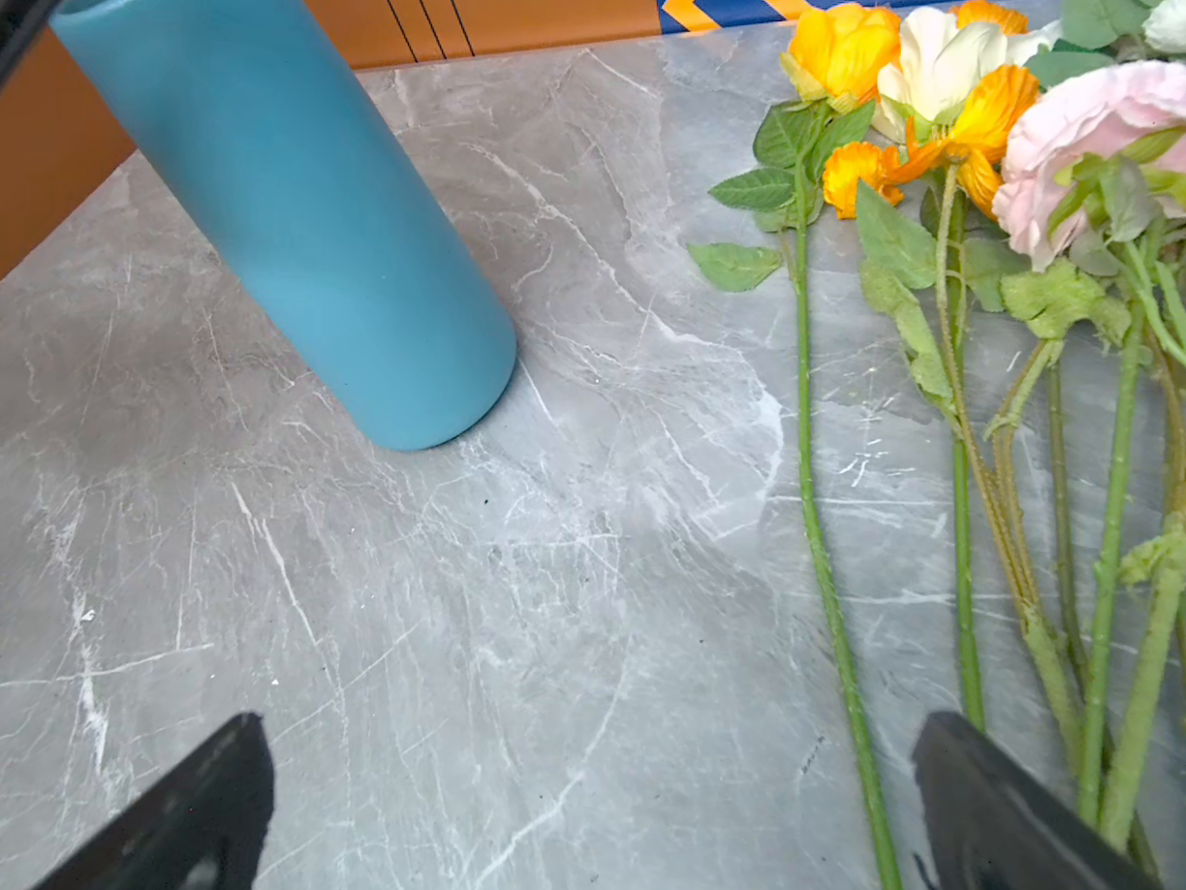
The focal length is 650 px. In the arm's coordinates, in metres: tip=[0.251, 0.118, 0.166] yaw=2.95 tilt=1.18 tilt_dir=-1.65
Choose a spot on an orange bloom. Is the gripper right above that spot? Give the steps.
Orange bloom: pixel (843, 45)
Going straight down, the gripper lands at: (723, 858)
Error right in the picture: about 0.128 m
Error up in the picture: about 0.362 m
Picture right, in the arm's axes = (cos(yaw), sin(yaw)) = (cos(2.95), sin(2.95)) = (-0.982, 0.190)
Picture up, in the arm's axes = (-sin(yaw), cos(yaw)) = (-0.190, -0.982)
Move = error right * picture right + error up * picture up = 0.128 * (-0.982, 0.190) + 0.362 * (-0.190, -0.982) = (-0.194, -0.331) m
New position = tip + move = (0.251, 0.118) + (-0.194, -0.331) = (0.057, -0.213) m
Distance to move = sqrt((-0.194)^2 + (-0.331)^2) = 0.384 m
Lined up (within 0.02 m)? 0.384 >= 0.02, so no
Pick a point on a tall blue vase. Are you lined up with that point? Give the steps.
Tall blue vase: pixel (236, 97)
Going straight down, the gripper lands at: (723, 858)
Error right in the picture: about -0.111 m
Error up in the picture: about 0.183 m
Picture right, in the arm's axes = (cos(yaw), sin(yaw)) = (cos(2.95), sin(2.95)) = (-0.982, 0.190)
Picture up, in the arm's axes = (-sin(yaw), cos(yaw)) = (-0.190, -0.982)
Move = error right * picture right + error up * picture up = -0.111 * (-0.982, 0.190) + 0.183 * (-0.190, -0.982) = (0.074, -0.201) m
New position = tip + move = (0.251, 0.118) + (0.074, -0.201) = (0.325, -0.083) m
Distance to move = sqrt(0.074^2 + (-0.201)^2) = 0.214 m
Lined up (within 0.02 m)? 0.214 >= 0.02, so no
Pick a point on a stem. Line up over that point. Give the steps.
Stem: pixel (798, 275)
Going straight down, the gripper lands at: (723, 858)
Error right in the picture: about 0.073 m
Error up in the picture: about 0.231 m
Picture right, in the arm's axes = (cos(yaw), sin(yaw)) = (cos(2.95), sin(2.95)) = (-0.982, 0.190)
Picture up, in the arm's axes = (-sin(yaw), cos(yaw)) = (-0.190, -0.982)
Move = error right * picture right + error up * picture up = 0.073 * (-0.982, 0.190) + 0.231 * (-0.190, -0.982) = (-0.116, -0.213) m
New position = tip + move = (0.251, 0.118) + (-0.116, -0.213) = (0.135, -0.095) m
Distance to move = sqrt((-0.116)^2 + (-0.213)^2) = 0.243 m
Lined up already (within 0.02 m)? 0.243 >= 0.02, so no
